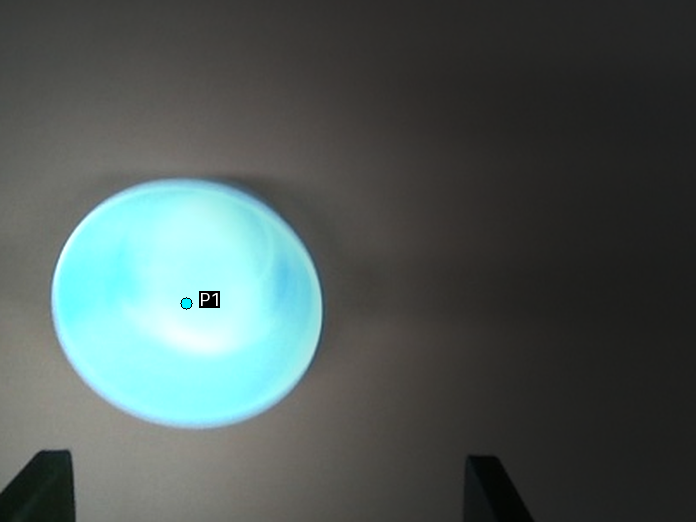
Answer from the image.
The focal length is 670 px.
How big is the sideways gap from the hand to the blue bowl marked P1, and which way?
Left: 5.5 cm.
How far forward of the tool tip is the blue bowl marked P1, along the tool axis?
17.6 cm.
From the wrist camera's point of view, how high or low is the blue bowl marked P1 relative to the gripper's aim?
Up: 0.1 cm.
